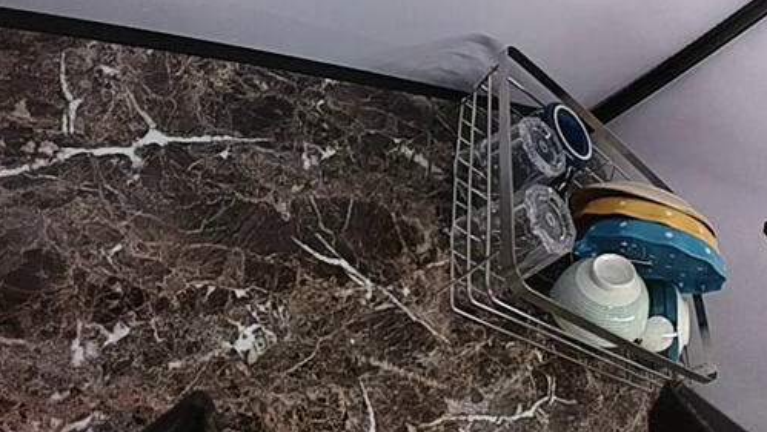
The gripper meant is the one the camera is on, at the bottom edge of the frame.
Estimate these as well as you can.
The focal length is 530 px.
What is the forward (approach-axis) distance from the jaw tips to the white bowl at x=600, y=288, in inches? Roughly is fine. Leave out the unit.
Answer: 13
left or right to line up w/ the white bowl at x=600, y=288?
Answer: right
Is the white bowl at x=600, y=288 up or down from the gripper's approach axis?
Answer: down
